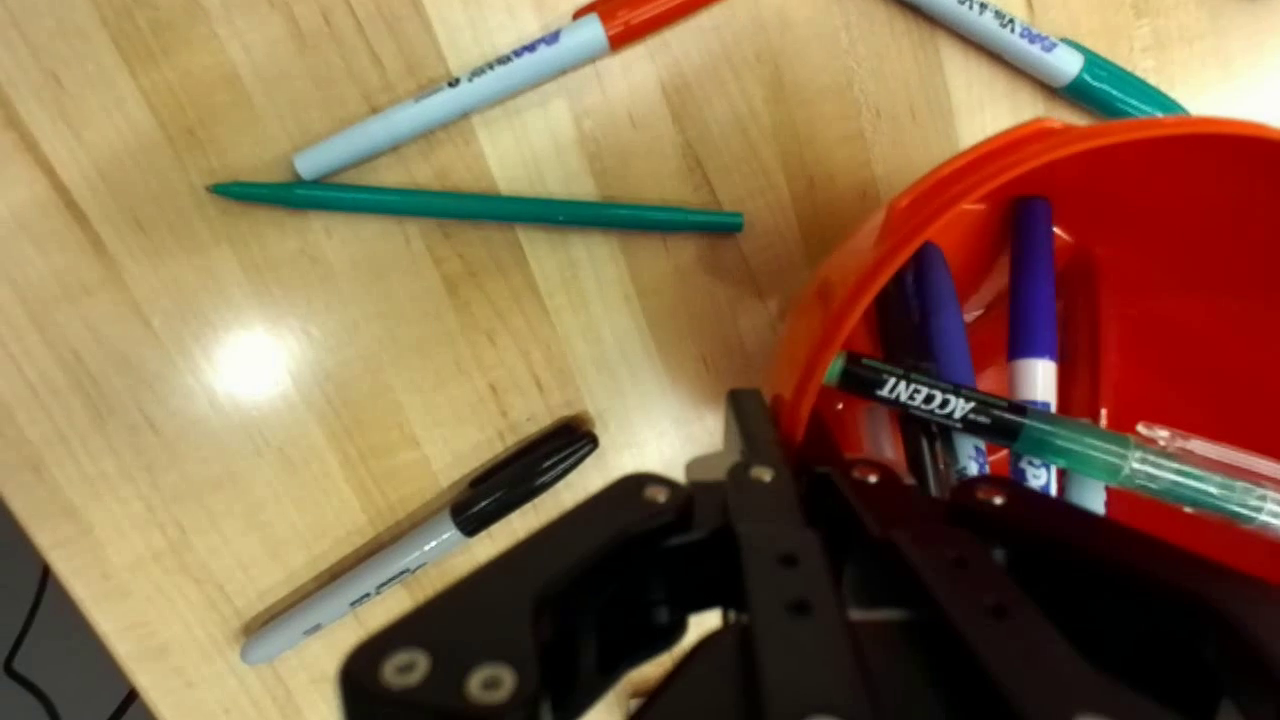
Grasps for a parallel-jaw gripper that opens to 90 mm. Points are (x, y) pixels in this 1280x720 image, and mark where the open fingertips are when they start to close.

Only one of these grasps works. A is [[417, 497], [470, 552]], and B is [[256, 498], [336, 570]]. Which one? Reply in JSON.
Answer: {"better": "A", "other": "misses"}

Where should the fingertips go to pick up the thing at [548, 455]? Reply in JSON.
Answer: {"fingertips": [[383, 505], [451, 579]]}

